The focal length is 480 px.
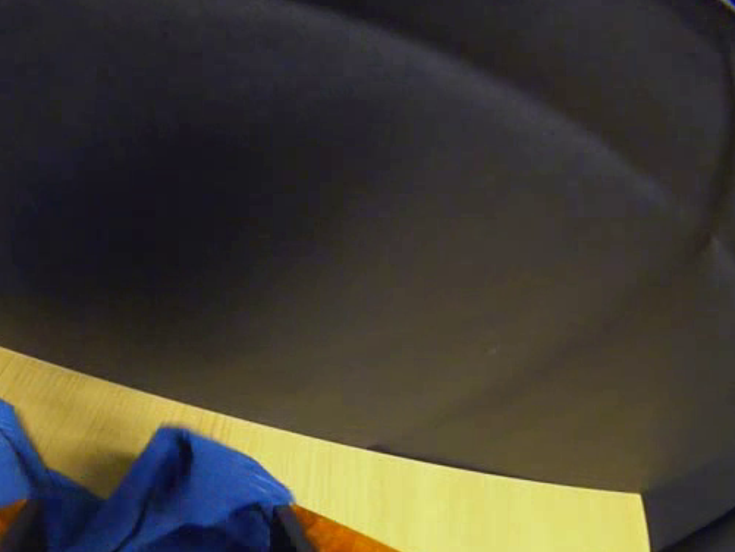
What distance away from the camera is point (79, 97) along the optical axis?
119 mm

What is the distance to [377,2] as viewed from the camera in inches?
4.19

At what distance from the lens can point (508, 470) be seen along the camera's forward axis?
308 mm

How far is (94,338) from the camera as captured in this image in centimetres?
20.8

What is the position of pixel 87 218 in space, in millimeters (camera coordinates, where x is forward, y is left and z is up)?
(156, 104, 28)

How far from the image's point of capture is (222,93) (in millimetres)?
125

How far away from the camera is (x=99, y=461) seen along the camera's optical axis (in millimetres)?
191

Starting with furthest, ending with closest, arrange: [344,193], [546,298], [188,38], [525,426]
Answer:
[525,426]
[546,298]
[344,193]
[188,38]

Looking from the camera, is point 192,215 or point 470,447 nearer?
point 192,215

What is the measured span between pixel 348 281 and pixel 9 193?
14.0cm

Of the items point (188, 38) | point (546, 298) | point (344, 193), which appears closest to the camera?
point (188, 38)

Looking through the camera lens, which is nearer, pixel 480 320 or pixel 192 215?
pixel 192 215

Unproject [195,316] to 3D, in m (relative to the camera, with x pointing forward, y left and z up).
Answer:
(0.197, 0.075, -0.020)

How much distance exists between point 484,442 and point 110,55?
0.952 feet

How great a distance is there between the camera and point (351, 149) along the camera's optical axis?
0.14 metres

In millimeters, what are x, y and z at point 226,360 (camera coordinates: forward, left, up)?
(220, 68, -47)

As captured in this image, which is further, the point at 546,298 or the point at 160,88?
the point at 546,298

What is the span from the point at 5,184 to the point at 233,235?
3.72 inches

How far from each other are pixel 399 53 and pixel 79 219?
0.443ft

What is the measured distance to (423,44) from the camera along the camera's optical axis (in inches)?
4.58

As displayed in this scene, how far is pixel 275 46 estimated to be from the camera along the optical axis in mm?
115

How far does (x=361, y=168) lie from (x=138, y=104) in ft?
0.23

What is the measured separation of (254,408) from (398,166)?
0.18 m
